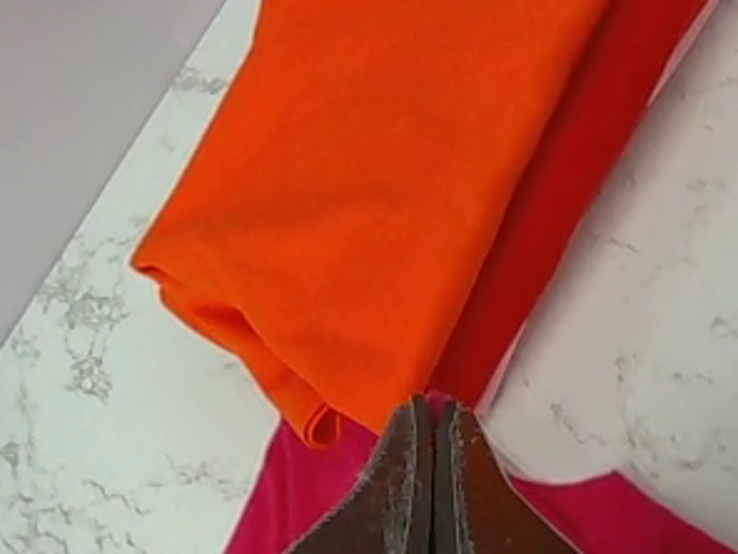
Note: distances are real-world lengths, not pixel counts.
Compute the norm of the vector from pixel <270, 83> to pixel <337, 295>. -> 5 inches.
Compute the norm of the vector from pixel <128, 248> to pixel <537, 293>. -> 13 inches.
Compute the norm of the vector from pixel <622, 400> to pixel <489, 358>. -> 2 inches.
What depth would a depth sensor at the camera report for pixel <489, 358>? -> 14 inches.
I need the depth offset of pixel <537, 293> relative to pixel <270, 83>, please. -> -4 inches.
